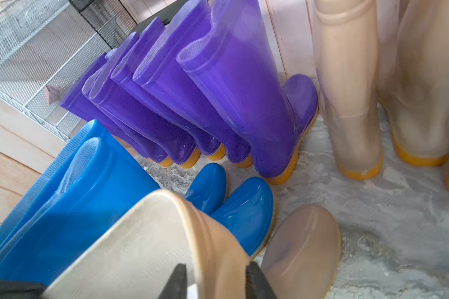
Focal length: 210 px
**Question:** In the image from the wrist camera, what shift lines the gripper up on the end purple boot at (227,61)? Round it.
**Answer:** Needs 1 centimeter right and 7 centimeters up to point at the end purple boot at (227,61).

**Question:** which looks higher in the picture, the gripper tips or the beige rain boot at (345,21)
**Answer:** In the picture, the beige rain boot at (345,21) appears higher than the gripper tips.

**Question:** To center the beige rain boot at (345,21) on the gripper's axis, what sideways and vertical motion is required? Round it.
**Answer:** In gripper coordinates, pointing the fingers straight at the beige rain boot at (345,21) calls for a shift of 8 centimeters right and 10 centimeters up.

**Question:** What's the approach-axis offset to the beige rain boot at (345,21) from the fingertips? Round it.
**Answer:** 10 centimeters or so.

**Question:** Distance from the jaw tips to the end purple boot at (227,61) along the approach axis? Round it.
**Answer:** Roughly 17 centimeters.

